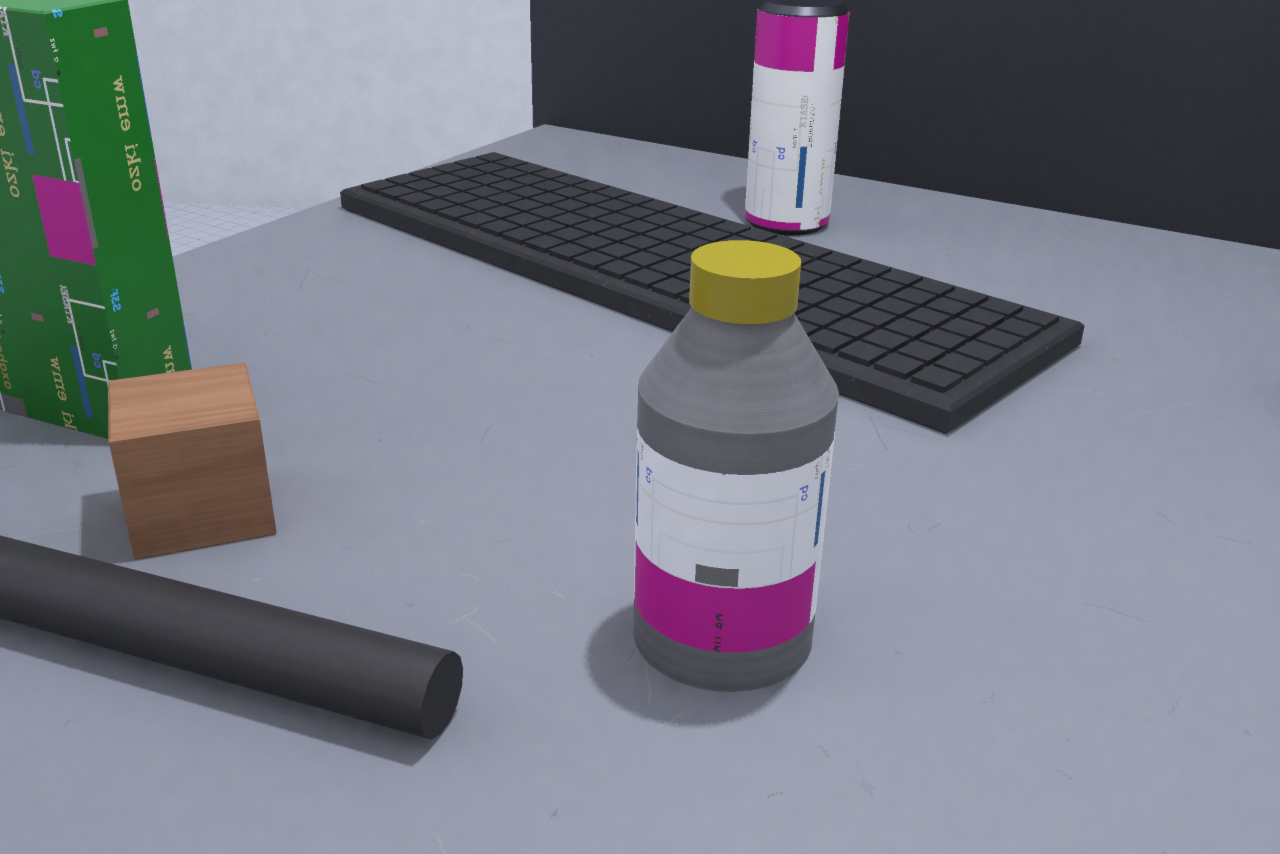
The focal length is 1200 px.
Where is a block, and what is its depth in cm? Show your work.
Pixel: (189, 459)
Endpoints: (173, 372), (205, 546)
Span in the image = √((205 − 173)² + (546 − 372)²) = 177 px
Real span ≈ 6.5 cm
Depth = focal length × real span ÷ span in the image = 1200 × 6.5 ÷ 177 = 44.1 cm
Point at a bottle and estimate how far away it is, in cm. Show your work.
Pixel: (732, 477)
Endpoints: (729, 691), (742, 240)
Span in the image = √((742 − 729)² + (691 − 240)²) = 451 px
Real span ≈ 13.4 cm
Depth = focal length × real span ÷ span in the image = 1200 × 13.4 ÷ 451 = 35.7 cm
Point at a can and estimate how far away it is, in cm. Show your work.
Pixel: (795, 114)
Endpoints: (751, 114), (838, 119)
Span in the image = √((838 − 751)² + (119 − 114)²) = 87 px
Real span ≈ 5.1 cm
Depth = focal length × real span ÷ span in the image = 1200 × 5.1 ÷ 87 = 70.3 cm
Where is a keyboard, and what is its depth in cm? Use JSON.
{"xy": [645, 270], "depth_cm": 63.0}
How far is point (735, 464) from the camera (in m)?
0.325
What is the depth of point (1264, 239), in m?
0.731
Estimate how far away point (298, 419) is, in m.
0.511
